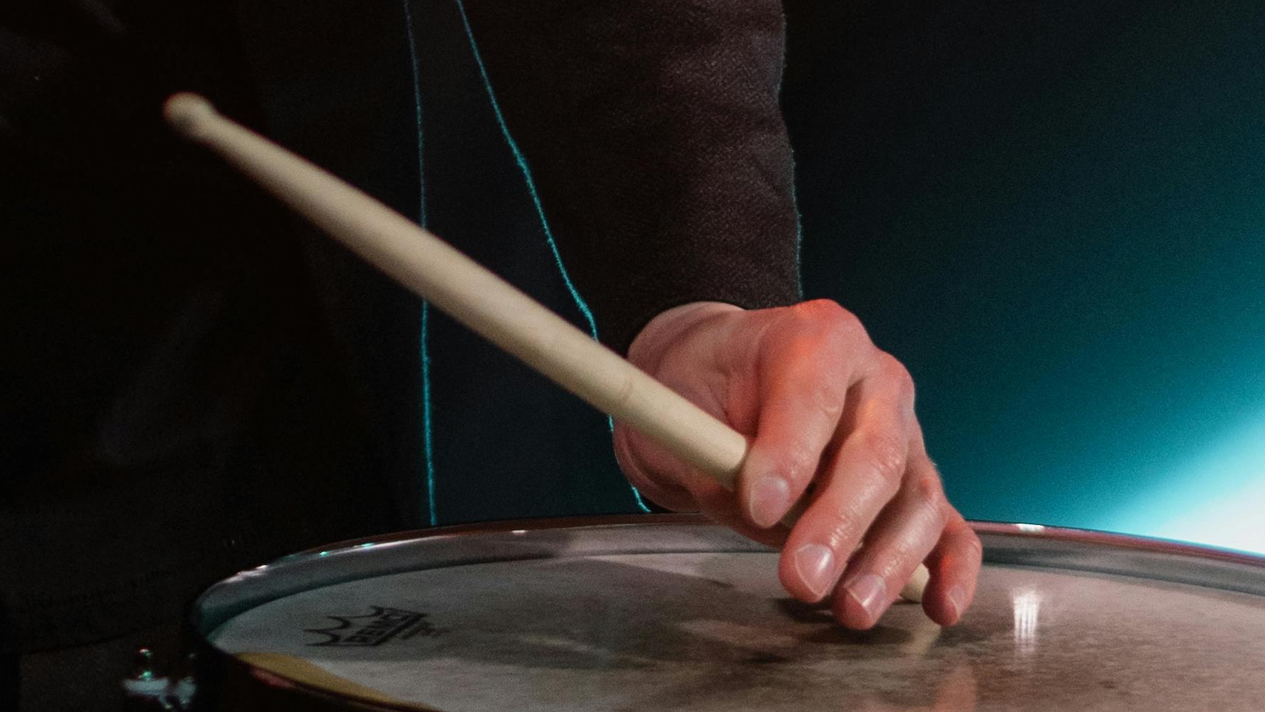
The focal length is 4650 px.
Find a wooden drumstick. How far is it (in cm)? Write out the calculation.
Position in the image: (475, 295)
Edges: (169, 103), (922, 587)
Span in the image = sqrt((922 - 169)^2 + (587 - 103)^2) = 895 px
Real span: about 24.4 cm
Depth = focal length * real span / span in the image = 4650 * 24.4 / 895 = 126.8 cm
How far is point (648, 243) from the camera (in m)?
1.631
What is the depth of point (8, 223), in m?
1.573
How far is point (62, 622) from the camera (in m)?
1.588
